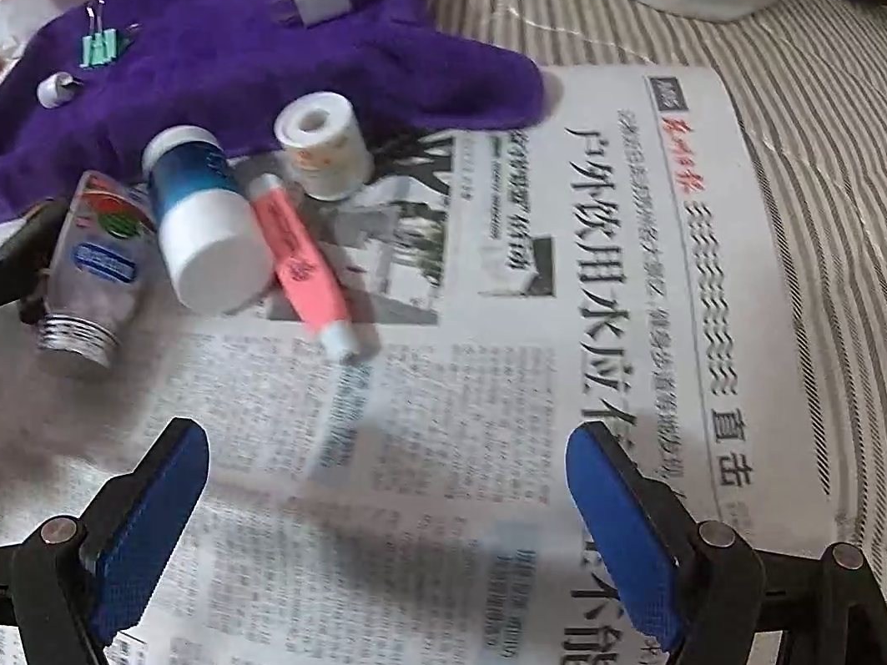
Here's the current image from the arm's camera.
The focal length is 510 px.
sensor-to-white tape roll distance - 0.17 m.
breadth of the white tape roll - 0.03 m.
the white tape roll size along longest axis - 0.04 m.
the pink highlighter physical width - 0.02 m.
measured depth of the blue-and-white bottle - 0.16 m.
